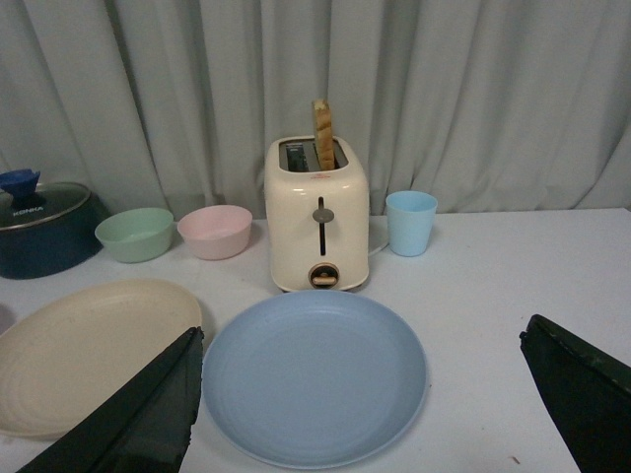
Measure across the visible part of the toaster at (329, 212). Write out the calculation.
True span ≈ 12.7 cm
Endpoints: (266, 214), (368, 211)
Apparent span = √((368 - 266)² + (214 - 211)²) = 102 px
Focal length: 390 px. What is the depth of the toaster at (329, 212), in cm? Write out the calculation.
Depth = focal length × true span / apparent span = 390 × 12.7 / 102 = 48.6 cm
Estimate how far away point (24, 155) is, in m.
0.65
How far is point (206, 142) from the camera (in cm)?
63.6
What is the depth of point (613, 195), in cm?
71.8
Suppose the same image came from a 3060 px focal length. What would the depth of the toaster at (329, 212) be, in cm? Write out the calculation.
Depth = focal length × true span / apparent span = 3060 × 12.7 / 102 = 381.0 cm
